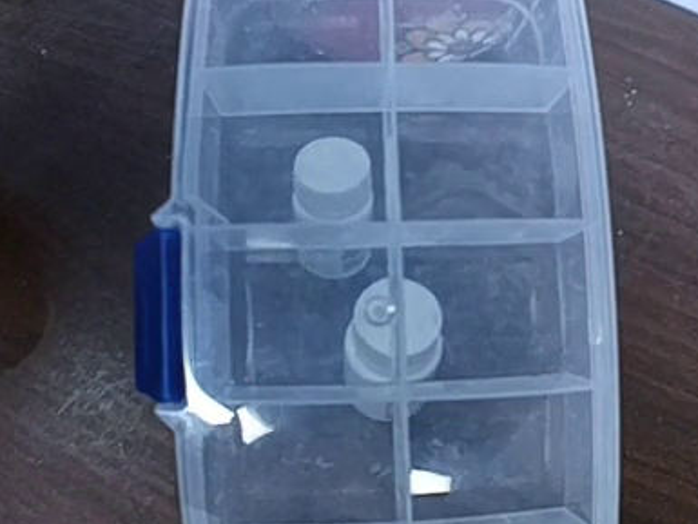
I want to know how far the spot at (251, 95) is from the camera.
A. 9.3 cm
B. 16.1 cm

A.

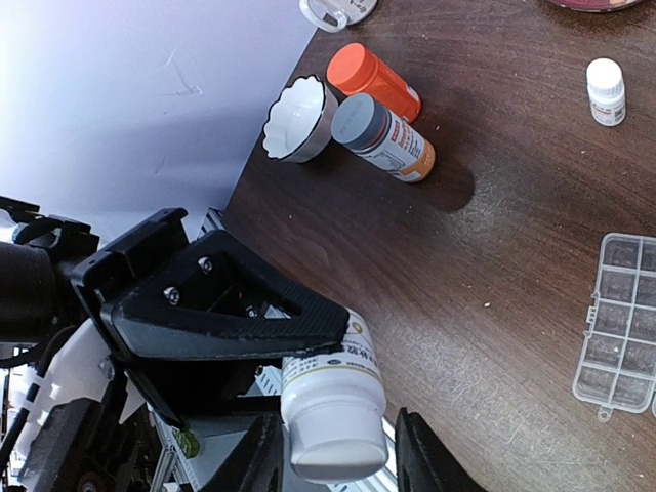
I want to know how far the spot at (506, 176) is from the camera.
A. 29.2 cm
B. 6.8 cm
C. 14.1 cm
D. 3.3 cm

A.

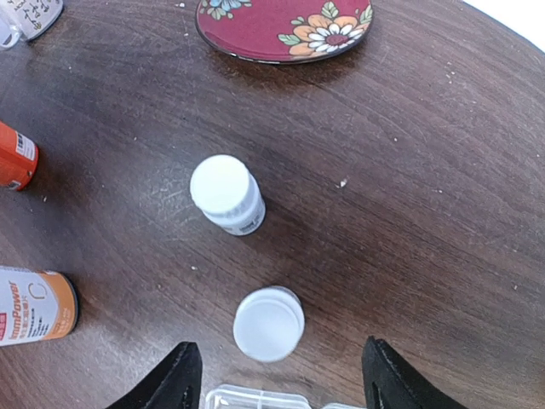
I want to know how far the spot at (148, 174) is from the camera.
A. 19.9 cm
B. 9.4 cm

A.

